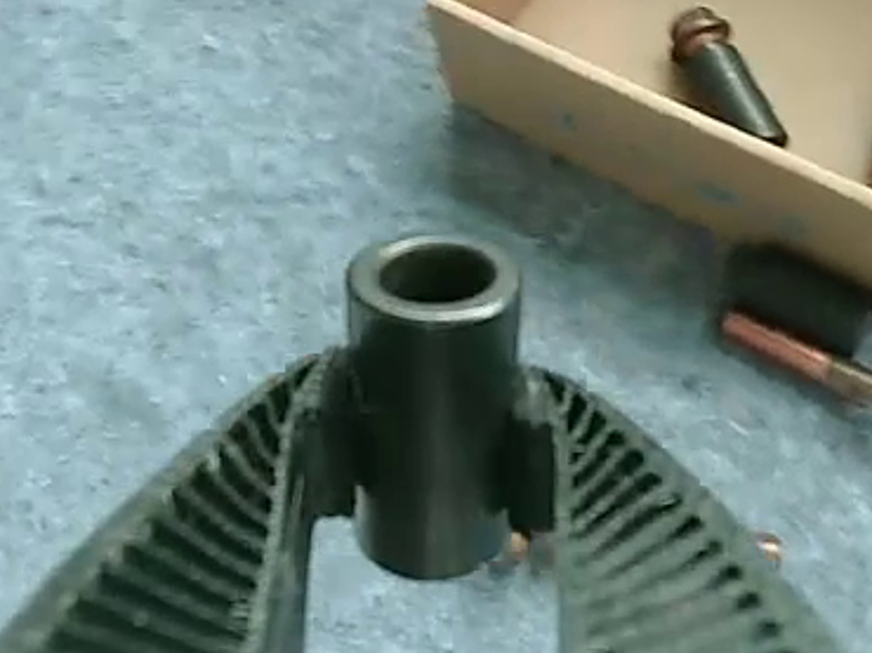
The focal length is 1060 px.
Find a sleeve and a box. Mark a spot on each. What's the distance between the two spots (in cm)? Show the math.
Sleeve: pixel (430, 397), depth ≈ 10.6 cm
Box: pixel (663, 126), depth ≈ 27.2 cm
Gap in the image plane ≈ 6.1 cm
Depth gap = 27.2 - 10.6 = 16.6 cm
Total distance = √(gap in the image plane² + depth gap²) = √(6.1² + 16.6²) = 17.7 cm
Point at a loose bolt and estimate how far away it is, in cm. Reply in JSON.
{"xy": [863, 392], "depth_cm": 26.9}
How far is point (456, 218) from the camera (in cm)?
31.7
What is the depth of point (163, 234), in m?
0.325
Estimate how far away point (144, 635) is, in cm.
8.2
